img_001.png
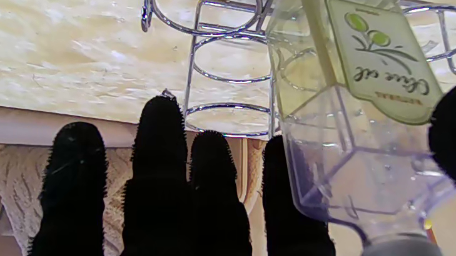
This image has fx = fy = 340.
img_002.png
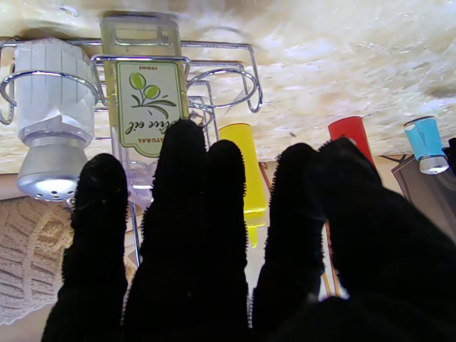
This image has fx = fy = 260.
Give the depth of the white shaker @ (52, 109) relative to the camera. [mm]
137
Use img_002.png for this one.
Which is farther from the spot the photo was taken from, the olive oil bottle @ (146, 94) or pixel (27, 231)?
pixel (27, 231)
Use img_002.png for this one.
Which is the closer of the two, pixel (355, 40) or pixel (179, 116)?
pixel (179, 116)
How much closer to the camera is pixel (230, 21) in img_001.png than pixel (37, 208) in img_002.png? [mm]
156
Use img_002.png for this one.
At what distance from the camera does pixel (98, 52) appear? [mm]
173
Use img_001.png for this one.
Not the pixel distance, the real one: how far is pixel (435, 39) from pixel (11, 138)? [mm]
446
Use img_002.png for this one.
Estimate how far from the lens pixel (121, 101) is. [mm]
131
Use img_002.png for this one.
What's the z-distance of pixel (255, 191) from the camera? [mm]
324
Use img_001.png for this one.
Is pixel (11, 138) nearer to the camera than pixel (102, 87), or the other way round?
pixel (102, 87)
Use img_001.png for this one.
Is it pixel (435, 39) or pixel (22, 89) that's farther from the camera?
pixel (22, 89)
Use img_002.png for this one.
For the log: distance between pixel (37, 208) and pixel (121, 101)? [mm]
355
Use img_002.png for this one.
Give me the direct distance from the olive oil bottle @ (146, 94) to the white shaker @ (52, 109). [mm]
53
